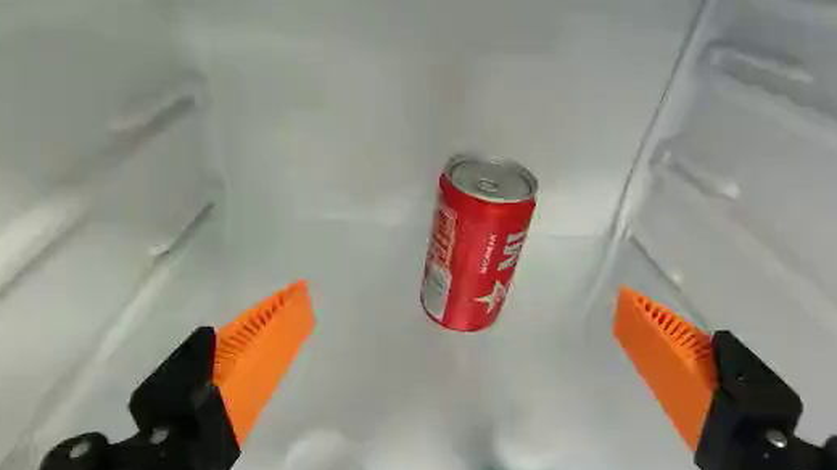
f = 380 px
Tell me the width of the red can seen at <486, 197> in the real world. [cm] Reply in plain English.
The real-world width of the red can seen at <486, 197> is close to 5.5 cm.

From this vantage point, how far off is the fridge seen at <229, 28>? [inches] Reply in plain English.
Measured from the camera, the fridge seen at <229, 28> is 10.3 in away.

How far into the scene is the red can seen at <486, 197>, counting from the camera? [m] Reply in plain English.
Looking through the camera, the red can seen at <486, 197> is about 0.207 m away.

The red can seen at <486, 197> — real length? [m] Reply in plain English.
The longest measurement of the red can seen at <486, 197> is around 0.111 m.

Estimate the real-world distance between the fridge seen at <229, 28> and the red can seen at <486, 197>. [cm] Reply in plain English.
From the fridge seen at <229, 28> to the red can seen at <486, 197> it is 21.9 cm.

